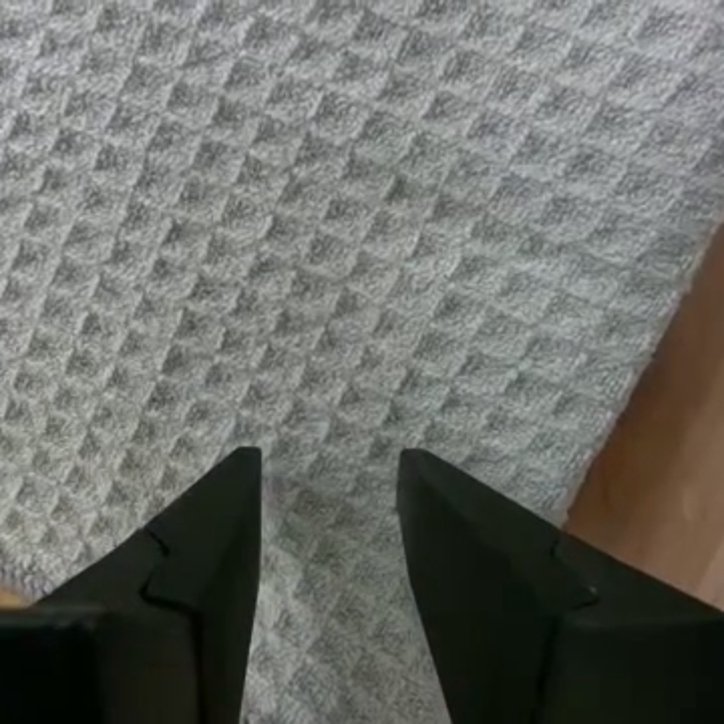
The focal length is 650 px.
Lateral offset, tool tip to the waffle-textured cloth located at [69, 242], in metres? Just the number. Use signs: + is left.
0.042

